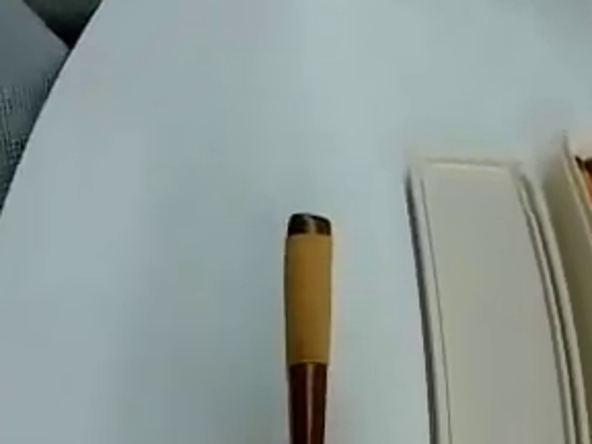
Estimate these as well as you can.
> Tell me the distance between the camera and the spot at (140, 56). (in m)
0.229 m
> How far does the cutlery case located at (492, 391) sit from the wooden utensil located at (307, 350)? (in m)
0.064 m
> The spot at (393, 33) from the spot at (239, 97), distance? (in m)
0.103 m
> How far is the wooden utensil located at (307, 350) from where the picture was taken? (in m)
0.127 m
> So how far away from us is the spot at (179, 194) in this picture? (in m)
0.171 m
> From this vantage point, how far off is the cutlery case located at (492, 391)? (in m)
0.126 m
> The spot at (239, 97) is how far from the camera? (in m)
0.202 m
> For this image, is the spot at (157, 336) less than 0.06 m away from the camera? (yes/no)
no
